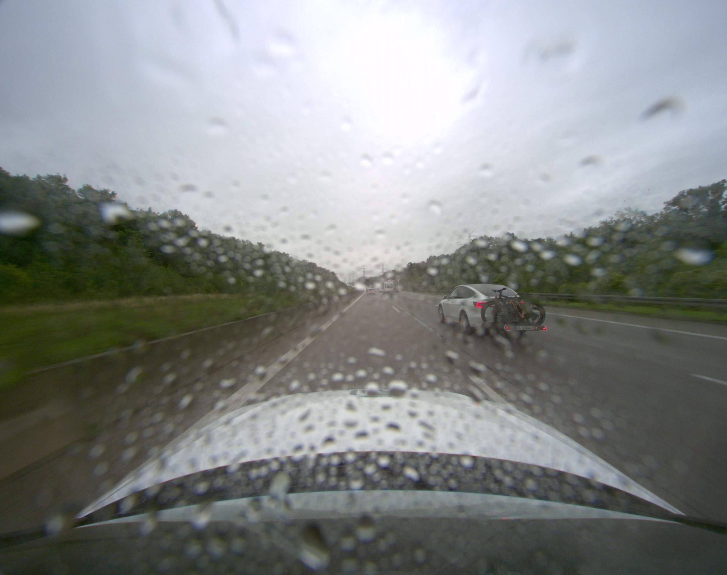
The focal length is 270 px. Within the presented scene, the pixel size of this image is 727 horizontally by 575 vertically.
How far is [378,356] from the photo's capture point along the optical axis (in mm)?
5928

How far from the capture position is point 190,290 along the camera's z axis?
46.3m

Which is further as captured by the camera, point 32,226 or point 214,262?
point 214,262

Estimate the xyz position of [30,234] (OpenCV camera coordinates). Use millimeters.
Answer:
(-39491, -5889, 31735)

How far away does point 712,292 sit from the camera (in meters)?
13.2

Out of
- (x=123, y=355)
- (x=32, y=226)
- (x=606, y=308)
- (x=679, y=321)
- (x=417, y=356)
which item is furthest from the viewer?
(x=32, y=226)

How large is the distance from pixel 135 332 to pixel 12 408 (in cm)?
196

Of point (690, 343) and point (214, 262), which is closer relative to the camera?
point (690, 343)

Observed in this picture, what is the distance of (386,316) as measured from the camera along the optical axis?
14325 mm

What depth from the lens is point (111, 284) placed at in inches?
1339

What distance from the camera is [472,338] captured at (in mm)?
6824

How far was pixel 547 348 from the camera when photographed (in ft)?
19.2

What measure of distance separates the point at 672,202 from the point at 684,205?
2036 millimetres

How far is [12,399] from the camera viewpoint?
2363mm

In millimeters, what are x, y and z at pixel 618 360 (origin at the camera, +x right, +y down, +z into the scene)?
(4922, 1437, 5353)

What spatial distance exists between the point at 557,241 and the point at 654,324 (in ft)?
199

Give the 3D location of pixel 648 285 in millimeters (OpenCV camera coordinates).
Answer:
(17789, -48, 17283)

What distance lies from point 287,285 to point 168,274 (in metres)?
45.5

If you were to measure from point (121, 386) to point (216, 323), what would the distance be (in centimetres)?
262

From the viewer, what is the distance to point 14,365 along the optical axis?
2493 mm

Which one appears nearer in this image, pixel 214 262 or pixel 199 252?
pixel 199 252

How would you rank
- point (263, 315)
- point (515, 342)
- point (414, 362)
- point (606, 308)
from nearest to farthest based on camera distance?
point (414, 362) < point (515, 342) < point (263, 315) < point (606, 308)

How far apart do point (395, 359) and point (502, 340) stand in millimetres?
2816
